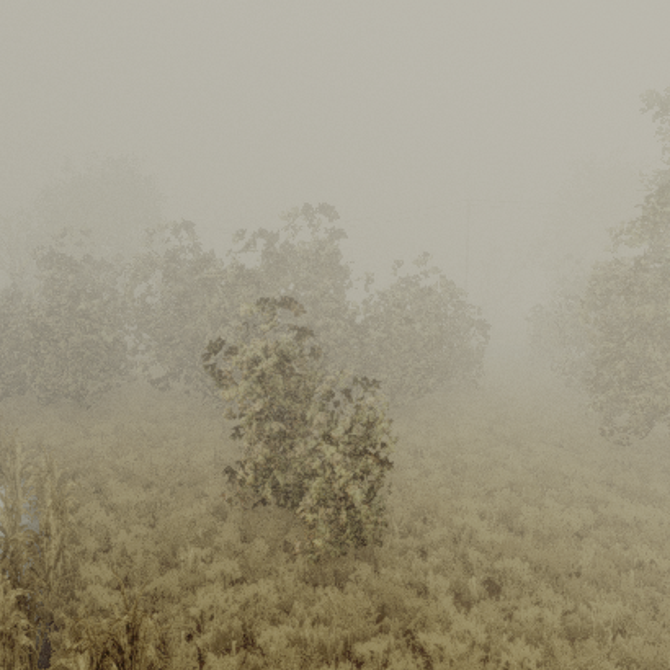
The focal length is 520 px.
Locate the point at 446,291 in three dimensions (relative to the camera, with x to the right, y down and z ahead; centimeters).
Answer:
(427, -165, 2002)

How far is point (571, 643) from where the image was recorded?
264 inches

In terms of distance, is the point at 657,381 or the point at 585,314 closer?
the point at 657,381

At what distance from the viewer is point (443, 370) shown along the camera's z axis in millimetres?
19720

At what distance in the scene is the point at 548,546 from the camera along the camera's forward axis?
884cm

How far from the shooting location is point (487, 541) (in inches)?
383

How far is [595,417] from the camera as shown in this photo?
18.0m

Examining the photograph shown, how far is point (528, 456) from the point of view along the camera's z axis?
14749 millimetres

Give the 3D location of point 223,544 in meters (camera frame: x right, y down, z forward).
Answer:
(-1.93, 3.62, 9.05)

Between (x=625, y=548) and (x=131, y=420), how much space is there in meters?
14.4

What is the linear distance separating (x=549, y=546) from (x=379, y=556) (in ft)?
10.4

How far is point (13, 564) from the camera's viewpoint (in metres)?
7.26

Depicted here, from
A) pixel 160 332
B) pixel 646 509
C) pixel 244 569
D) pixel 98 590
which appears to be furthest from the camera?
pixel 160 332

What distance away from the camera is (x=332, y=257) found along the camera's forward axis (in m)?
18.8

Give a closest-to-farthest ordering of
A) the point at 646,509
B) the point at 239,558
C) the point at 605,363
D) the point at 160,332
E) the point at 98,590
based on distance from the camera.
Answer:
1. the point at 98,590
2. the point at 239,558
3. the point at 646,509
4. the point at 605,363
5. the point at 160,332

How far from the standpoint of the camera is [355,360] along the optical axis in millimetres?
18289

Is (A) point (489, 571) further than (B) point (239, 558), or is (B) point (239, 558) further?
(B) point (239, 558)

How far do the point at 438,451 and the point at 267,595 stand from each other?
770cm

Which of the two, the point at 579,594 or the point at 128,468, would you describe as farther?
the point at 128,468

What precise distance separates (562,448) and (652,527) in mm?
4688

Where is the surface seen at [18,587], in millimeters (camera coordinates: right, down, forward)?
(-4002, 3195, 6624)
